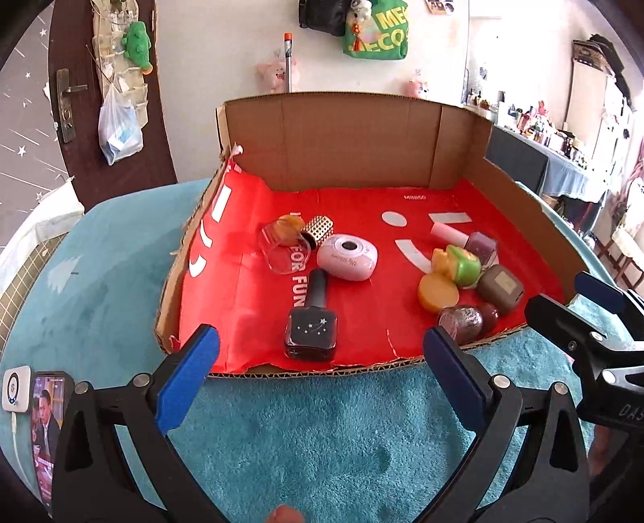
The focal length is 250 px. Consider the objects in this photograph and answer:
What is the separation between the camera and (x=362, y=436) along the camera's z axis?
126 millimetres

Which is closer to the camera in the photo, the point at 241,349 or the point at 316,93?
the point at 241,349

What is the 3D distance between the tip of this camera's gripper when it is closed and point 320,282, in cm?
7.1

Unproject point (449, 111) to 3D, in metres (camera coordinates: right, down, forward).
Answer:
(0.179, -0.202, 0.266)

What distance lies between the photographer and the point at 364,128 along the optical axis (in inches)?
11.25

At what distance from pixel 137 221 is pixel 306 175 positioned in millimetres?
267

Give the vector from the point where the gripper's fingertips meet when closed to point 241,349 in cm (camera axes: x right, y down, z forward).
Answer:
(-5.5, 3.0, 2.9)

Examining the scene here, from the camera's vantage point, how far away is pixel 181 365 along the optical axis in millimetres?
74

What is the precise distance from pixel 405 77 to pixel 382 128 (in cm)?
118.6

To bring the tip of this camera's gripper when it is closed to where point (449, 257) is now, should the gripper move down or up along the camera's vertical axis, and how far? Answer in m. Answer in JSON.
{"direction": "up", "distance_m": 0.034}

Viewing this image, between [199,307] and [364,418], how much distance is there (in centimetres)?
13.6

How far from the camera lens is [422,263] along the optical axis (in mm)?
234

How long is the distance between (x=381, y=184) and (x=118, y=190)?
0.965 metres

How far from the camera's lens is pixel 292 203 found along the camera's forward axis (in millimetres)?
315

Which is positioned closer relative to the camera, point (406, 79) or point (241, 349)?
point (241, 349)

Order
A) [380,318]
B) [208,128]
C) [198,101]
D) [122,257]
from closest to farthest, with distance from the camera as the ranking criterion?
[380,318], [122,257], [198,101], [208,128]

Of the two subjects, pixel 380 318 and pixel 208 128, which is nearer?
pixel 380 318

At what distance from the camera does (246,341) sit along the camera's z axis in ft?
0.541

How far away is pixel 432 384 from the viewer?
14.9cm

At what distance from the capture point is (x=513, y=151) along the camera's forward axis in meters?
0.935

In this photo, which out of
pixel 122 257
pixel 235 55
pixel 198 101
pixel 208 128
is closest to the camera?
pixel 122 257

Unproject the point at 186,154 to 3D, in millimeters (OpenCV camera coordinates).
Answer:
(-770, -594, 1199)

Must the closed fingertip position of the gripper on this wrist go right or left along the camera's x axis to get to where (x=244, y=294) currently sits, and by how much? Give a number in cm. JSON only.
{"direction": "left", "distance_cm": 6.0}

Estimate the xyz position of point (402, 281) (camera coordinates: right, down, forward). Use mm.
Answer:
(75, 22, 217)

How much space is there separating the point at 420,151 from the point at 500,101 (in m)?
1.478

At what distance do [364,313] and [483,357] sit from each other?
0.111 m

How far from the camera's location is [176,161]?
1217mm
